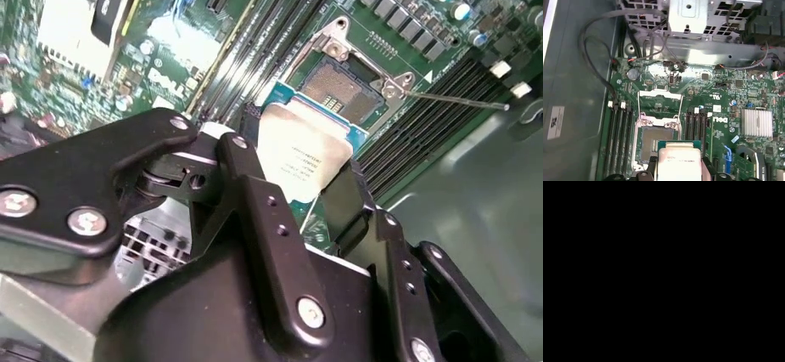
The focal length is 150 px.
Need to know the nearer one: point (x=568, y=10) or the green motherboard at pixel (x=720, y=125).
point (x=568, y=10)

Compute the depth of point (x=743, y=128) in camera coordinates. A rough figure will do.
about 9 inches

Hey, which is nearer the camera, point (x=575, y=168) or point (x=683, y=46)?
point (x=575, y=168)

point (x=731, y=19) further than 4 inches from cam
Write 1 for yes and 0 for no.
1

What's the length of the vector from the green motherboard at pixel (x=720, y=125) to point (x=731, y=19)? A rough figure will do.
about 7 inches

Could you work out the distance between point (x=637, y=120) and point (x=575, y=168)? A rough figure will do.
about 4 inches

Tell me the distance from the viewpoint to point (x=637, y=120). A rough figure will do.
about 10 inches

